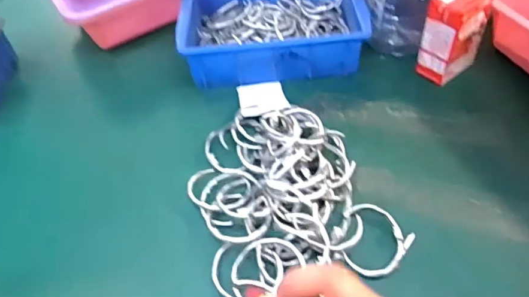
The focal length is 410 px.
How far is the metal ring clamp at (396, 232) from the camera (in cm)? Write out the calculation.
Edges: (371, 203), (371, 278)
True size ≈ 6.9 cm
Apparent size = 278 - 203 = 75 px
Distance from the camera = focal length × true size / apparent size = 410 × 6.9 / 75 = 37.7 cm
